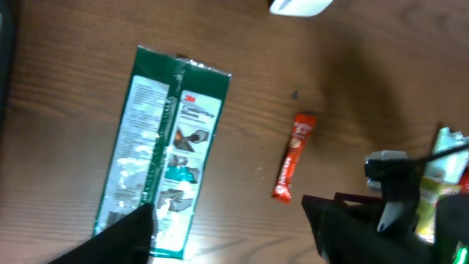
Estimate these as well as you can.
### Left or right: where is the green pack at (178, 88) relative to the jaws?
Left

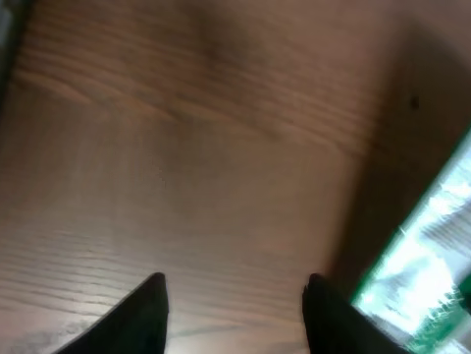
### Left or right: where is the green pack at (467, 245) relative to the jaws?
Right

